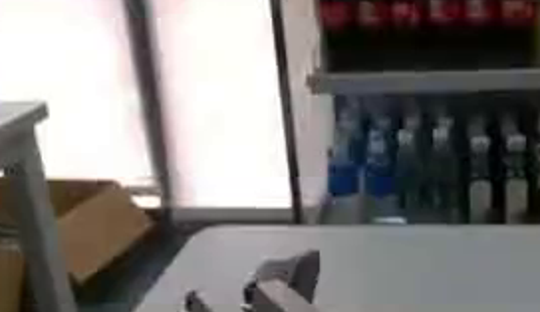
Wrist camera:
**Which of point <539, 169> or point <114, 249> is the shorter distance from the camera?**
point <539, 169>

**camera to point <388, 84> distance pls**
4.2 ft

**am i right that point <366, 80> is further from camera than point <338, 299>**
yep

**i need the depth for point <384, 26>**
4.1 ft

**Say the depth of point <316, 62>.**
4.5 ft

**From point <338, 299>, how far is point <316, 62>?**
3.1 ft

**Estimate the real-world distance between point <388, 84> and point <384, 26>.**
0.4 ft

